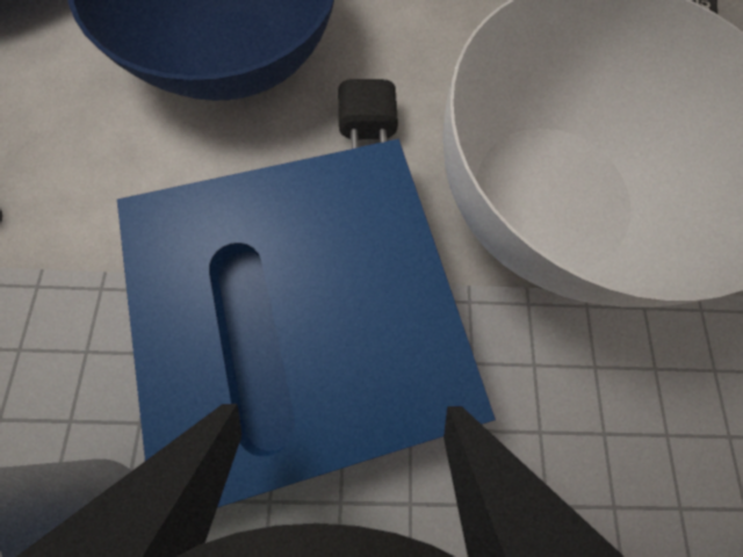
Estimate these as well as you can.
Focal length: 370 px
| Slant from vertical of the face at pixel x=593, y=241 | 90° |
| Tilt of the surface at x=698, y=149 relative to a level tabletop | 62° |
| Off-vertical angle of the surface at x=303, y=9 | 45° |
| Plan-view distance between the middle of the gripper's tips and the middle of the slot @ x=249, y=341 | 2.3 in |
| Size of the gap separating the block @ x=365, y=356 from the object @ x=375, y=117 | 0.2 in |
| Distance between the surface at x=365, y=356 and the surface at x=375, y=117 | 6.0 in |
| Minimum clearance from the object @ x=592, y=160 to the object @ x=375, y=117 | 1.6 in |
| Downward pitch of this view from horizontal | 74° |
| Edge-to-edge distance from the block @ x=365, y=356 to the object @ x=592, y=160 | 0.7 in |
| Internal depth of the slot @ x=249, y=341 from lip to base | 0.6 in |
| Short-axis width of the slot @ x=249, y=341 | 1.1 in |
